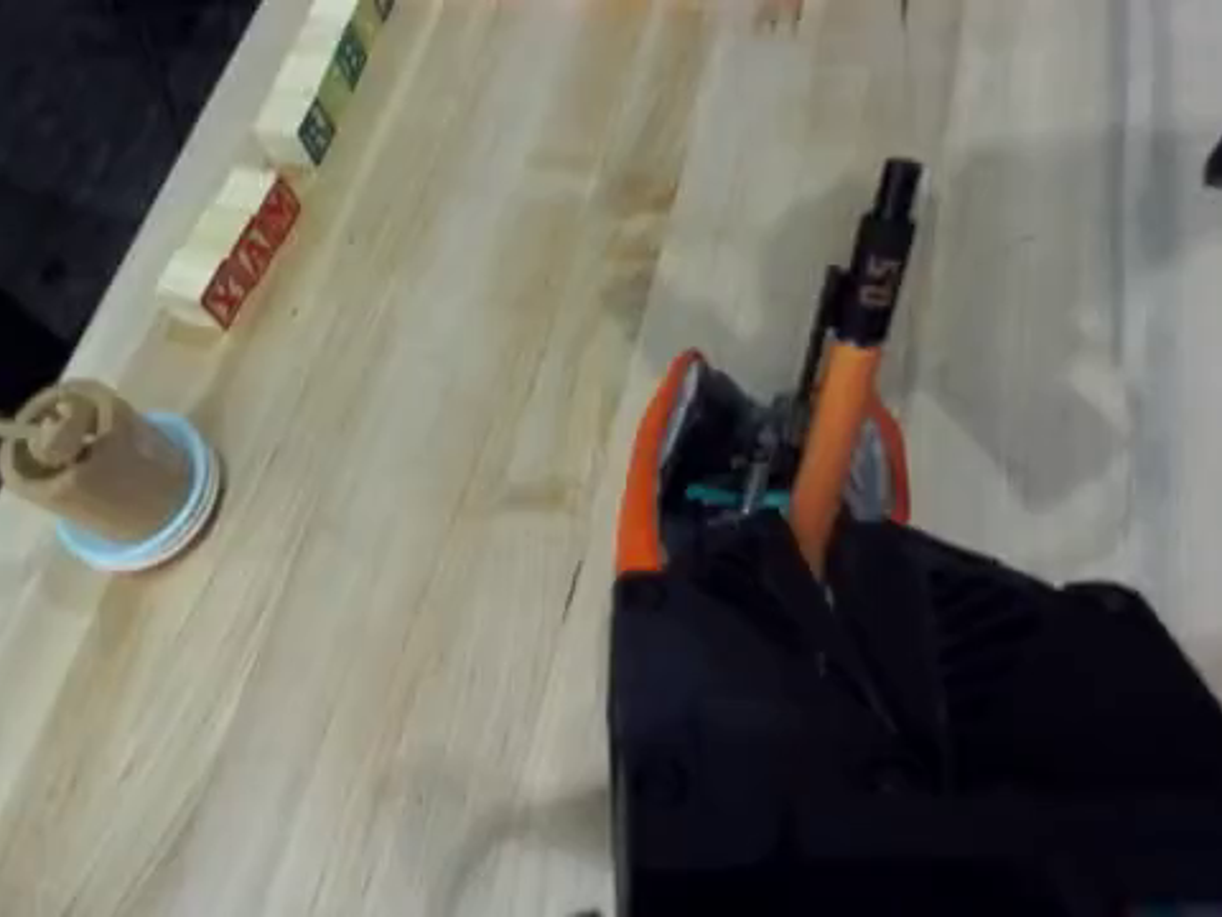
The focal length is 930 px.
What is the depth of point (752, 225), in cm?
49.1
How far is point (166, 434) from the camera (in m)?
0.450
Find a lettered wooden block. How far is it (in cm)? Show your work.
Position in the image: (212, 276)
Opposite edges: (183, 319), (279, 175)
Apparent size = √((279 - 183)² + (319 - 175)²) = 173 px
True size ≈ 9.6 cm
Depth = focal length × true size / apparent size = 930 × 9.6 / 173 = 51.6 cm
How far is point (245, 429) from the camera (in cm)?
48.3
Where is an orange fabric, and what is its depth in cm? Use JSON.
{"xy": [637, 513], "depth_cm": 33.3}
